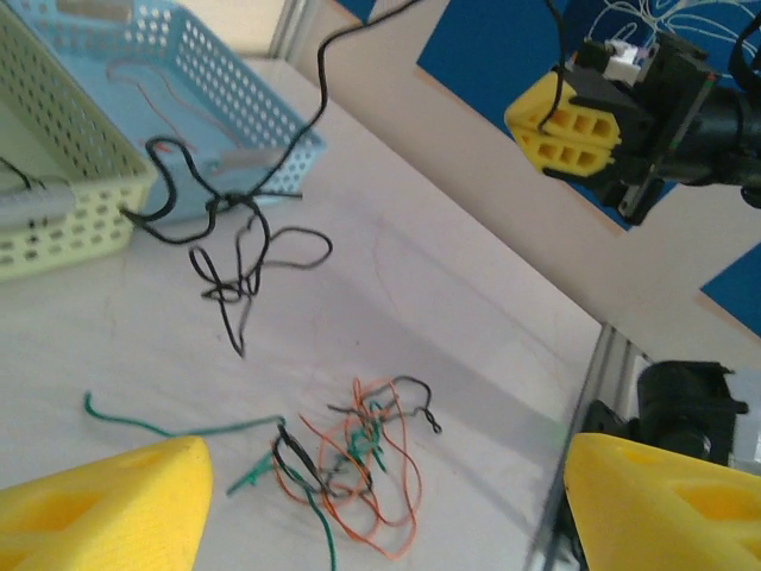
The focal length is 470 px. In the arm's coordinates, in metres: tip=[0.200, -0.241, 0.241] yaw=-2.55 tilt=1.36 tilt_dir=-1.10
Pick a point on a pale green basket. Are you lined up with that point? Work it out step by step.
Pale green basket: pixel (56, 133)
Where the gripper would land if it went straight down: below the image
Gap right in the image: about -0.219 m
Gap up in the image: about 0.337 m
Image right, in the arm's axes = (cos(yaw), sin(yaw)) = (cos(-2.55), sin(-2.55)) = (-0.830, -0.558)
Image up, in the arm's axes = (-sin(yaw), cos(yaw)) = (0.558, -0.830)
Move = gap right * image right + gap up * image up = -0.219 * (-0.830, -0.558) + 0.337 * (0.558, -0.830) = (0.370, -0.158) m
New position = tip + move = (0.200, -0.241) + (0.370, -0.158) = (0.570, -0.399) m
Distance to move = sqrt(0.370^2 + (-0.158)^2) = 0.402 m
Lined up (within 0.02 m)? 0.402 >= 0.02, so no
